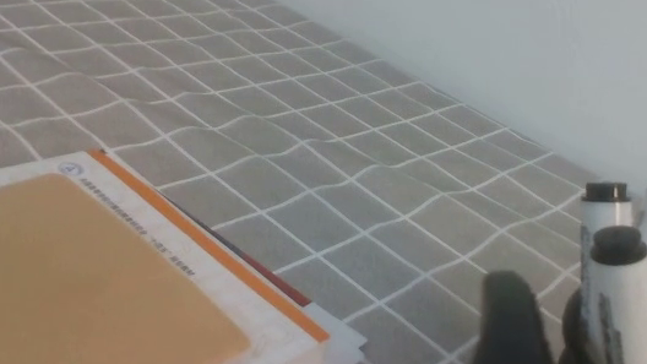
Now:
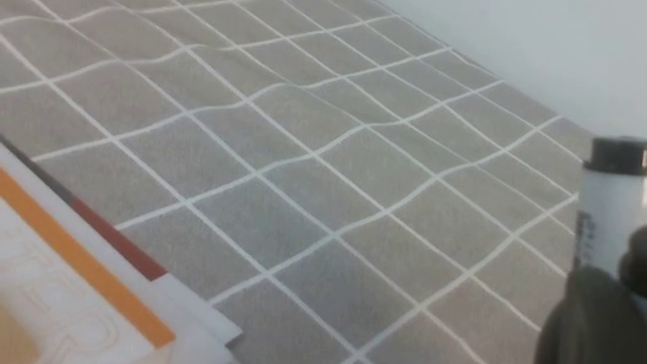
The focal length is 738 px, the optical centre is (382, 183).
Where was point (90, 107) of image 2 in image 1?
[242, 190]
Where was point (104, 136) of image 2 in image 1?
[255, 210]
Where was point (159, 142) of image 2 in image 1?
[293, 213]
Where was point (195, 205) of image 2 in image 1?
[324, 256]
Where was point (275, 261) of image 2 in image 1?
[384, 294]
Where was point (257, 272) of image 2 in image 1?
[373, 302]
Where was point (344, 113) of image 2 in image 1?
[426, 185]
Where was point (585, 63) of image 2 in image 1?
[621, 134]
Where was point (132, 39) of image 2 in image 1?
[263, 139]
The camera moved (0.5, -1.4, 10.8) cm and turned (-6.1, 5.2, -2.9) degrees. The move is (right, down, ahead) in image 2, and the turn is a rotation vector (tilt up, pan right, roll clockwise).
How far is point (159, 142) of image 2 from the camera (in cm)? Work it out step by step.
Same point in image 1: (293, 213)
Lens distortion: small
Without the rotation = (293, 213) rotated by (6.1, -5.2, 2.9) degrees = (224, 128)
Parallax in x = 224 - 159 = 65 px
Pixels from centre = 224 - 382 = -158 px
Depth = (focal length * move right - pixels from centre * move ahead) / parallax = (738 * 0.5 - (-158) * 10.8) / 65 = (369 - (-1706.4)) / 65 = 2075.4 / 65 = 31.9 cm
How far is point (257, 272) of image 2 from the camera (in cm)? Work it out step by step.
Same point in image 1: (373, 302)
Lens distortion: small
Without the rotation = (373, 302) rotated by (6.1, -5.2, 2.9) degrees = (302, 221)
Parallax in y = 221 - 272 = -51 px
Pixels from centre = 221 - 183 = 38 px
Depth = (focal length * move down - pixels from centre * move ahead) / parallax = (738 * (-1.4) - 38 * 10.8) / (-51) = (-1033.2 - 410.4) / (-51) = -1443.6 / (-51) = 28.3 cm
